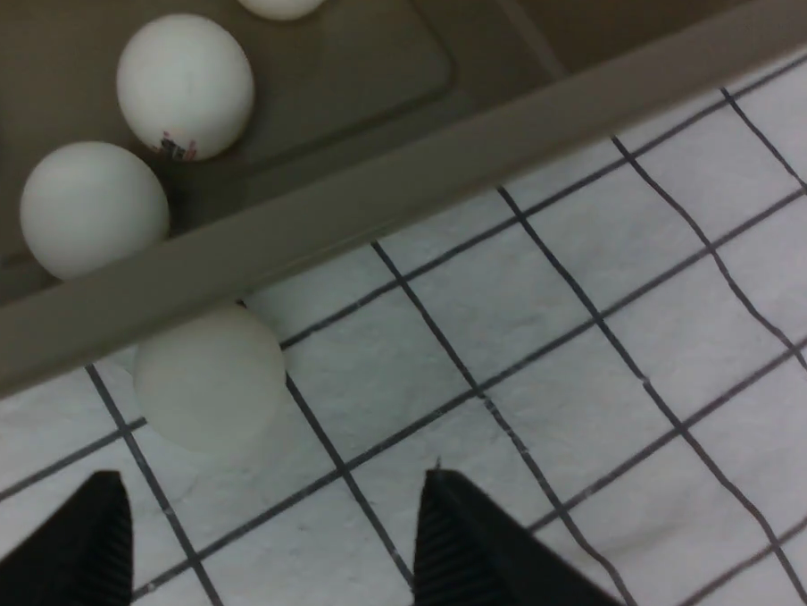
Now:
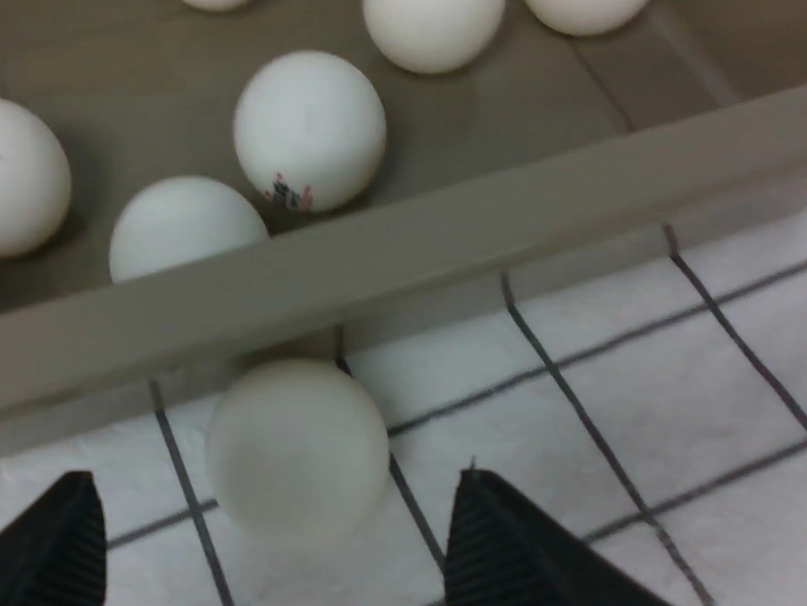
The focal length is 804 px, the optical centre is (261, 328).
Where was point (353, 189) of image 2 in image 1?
[230, 139]
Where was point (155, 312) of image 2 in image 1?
[113, 296]
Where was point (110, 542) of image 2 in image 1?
[54, 467]
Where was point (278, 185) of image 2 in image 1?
[165, 141]
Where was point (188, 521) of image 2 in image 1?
[120, 439]
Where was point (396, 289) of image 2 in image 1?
[297, 260]
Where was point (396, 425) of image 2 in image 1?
[285, 340]
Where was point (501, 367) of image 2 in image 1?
[363, 285]
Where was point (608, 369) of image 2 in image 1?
[444, 278]
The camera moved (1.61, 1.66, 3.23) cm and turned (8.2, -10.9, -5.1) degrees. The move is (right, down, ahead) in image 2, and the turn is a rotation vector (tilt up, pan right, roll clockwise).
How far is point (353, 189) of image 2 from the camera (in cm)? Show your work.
In image 1: (230, 139)
Lens distortion: small
Corrected for the turn = (230, 139) rotated by (-8.2, 10.9, 5.1) degrees = (395, 261)
Disparity in y = 261 - 189 = 72 px
Pixels from centre = 261 - 328 = -67 px
Depth = (focal length * move down - pixels from centre * move ahead) / disparity = (804 * 1.66 - (-67) * 3.23) / 72 = (1334.64 - (-216.41)) / 72 = 1551.05 / 72 = 21.5 cm
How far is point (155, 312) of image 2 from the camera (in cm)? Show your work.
In image 1: (113, 296)
Lens distortion: small
Corrected for the turn = (113, 296) rotated by (-8.2, 10.9, 5.1) degrees = (266, 405)
Disparity in x = 266 - 155 = 111 px
Pixels from centre = 266 - 261 = 5 px
Depth = (focal length * move right - pixels from centre * move ahead) / disparity = (804 * 1.61 - 5 * 3.23) / 111 = (1294.44 - 16.15) / 111 = 1278.29 / 111 = 11.5 cm
